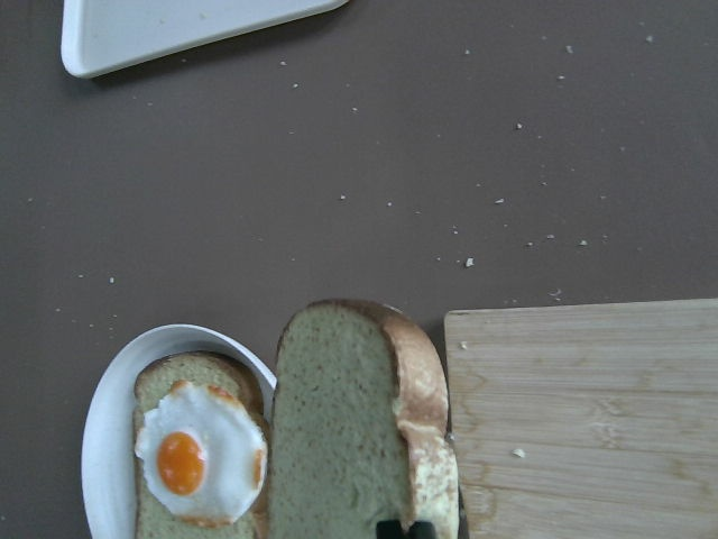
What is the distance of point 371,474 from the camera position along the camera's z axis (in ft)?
0.494

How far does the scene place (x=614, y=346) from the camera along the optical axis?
9.08 inches

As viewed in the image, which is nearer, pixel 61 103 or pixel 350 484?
pixel 350 484

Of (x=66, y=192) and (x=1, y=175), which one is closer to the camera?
(x=66, y=192)

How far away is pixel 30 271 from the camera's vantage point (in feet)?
1.558

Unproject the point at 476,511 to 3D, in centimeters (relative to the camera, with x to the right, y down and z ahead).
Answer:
(5.7, 11.9, 25.4)

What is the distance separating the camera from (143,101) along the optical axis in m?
0.418

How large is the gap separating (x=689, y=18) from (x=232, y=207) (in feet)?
0.929

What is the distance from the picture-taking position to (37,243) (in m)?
0.472

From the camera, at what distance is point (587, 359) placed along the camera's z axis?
23.5 centimetres

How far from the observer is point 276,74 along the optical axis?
1.165ft

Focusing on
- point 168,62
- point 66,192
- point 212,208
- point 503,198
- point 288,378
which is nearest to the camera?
point 288,378

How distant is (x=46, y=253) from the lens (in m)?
0.465

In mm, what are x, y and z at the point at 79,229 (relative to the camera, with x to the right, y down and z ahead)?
(-241, -33, 445)

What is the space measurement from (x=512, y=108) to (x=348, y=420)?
0.195 m

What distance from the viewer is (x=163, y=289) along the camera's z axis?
0.391m

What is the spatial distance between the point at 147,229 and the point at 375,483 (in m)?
0.321

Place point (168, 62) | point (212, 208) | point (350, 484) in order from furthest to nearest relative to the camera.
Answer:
point (168, 62)
point (212, 208)
point (350, 484)

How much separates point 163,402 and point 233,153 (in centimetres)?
17.7

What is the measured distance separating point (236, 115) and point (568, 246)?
9.55 inches

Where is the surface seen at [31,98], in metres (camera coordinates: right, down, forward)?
(-0.315, -0.162, 0.495)

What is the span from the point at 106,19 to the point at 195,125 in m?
0.153

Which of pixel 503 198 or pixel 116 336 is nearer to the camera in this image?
pixel 503 198
